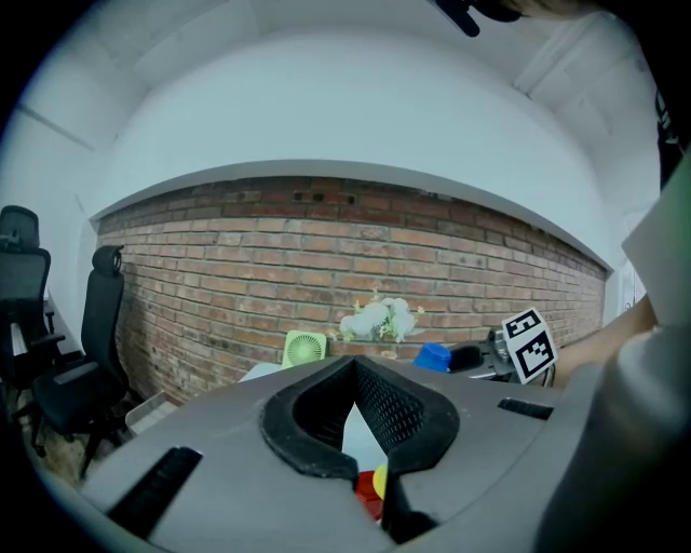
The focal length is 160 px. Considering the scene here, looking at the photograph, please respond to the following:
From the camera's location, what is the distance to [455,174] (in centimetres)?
41.6

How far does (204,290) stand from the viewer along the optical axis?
1.742 ft

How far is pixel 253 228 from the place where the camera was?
1.783 ft

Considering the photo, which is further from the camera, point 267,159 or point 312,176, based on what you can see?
point 312,176

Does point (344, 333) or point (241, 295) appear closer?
point (344, 333)

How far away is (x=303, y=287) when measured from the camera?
0.540 meters

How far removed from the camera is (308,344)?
19.56 inches

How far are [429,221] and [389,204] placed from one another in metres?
0.162

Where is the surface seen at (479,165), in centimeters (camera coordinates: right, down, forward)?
(45.4, -38.7, 41.8)

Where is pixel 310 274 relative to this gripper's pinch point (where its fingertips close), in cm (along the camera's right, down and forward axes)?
(-14.2, -5.7, 43.2)

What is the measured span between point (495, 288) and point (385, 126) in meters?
0.742

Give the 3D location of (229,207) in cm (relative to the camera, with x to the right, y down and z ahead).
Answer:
(-48.7, -27.4, 54.4)

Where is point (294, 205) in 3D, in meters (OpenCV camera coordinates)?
(-0.203, -0.255, 0.549)

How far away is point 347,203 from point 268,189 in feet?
1.027

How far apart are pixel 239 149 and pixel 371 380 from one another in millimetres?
699

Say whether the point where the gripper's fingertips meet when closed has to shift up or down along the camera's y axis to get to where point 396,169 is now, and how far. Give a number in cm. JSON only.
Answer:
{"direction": "up", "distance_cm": 37.0}

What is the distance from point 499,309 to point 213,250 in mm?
1212

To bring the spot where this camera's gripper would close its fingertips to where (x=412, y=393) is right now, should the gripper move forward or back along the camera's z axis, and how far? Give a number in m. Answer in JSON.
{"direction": "back", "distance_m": 0.050}

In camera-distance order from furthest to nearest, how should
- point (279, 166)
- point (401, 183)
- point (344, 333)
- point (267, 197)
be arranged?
point (267, 197) > point (401, 183) > point (279, 166) > point (344, 333)

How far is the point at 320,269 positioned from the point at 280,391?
49.3 cm

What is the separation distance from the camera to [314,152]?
409mm

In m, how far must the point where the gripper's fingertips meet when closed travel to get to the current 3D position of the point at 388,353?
0.394

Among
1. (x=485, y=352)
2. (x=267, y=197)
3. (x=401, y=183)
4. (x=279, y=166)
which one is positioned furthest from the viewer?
(x=267, y=197)

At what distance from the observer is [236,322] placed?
0.527 metres

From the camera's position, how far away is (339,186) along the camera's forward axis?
55.4 cm

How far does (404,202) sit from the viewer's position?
1.828 feet
